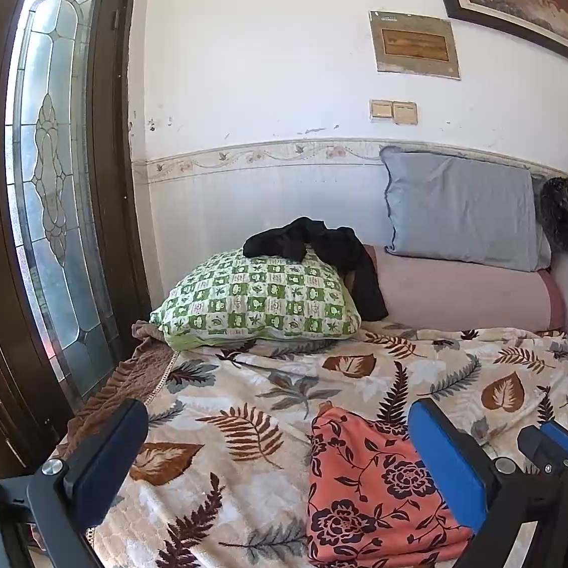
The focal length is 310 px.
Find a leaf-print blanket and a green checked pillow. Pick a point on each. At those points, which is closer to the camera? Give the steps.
Leaf-print blanket: at (257, 389), depth ≈ 66.3 cm
Green checked pillow: at (260, 303), depth ≈ 75.8 cm
Compare the depths: 66.3 < 75.8
Closer to the camera: leaf-print blanket
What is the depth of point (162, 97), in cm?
102.7
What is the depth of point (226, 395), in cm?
64.2
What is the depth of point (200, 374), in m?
0.716
